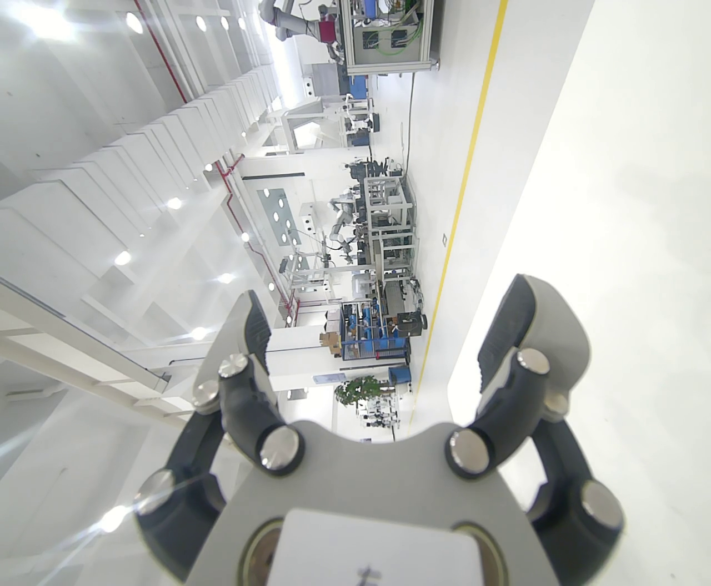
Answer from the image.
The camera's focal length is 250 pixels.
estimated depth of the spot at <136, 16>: 3.20 m
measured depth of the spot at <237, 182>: 5.47 m
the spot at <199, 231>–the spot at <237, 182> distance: 1.64 m
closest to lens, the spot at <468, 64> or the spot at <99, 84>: the spot at <468, 64>
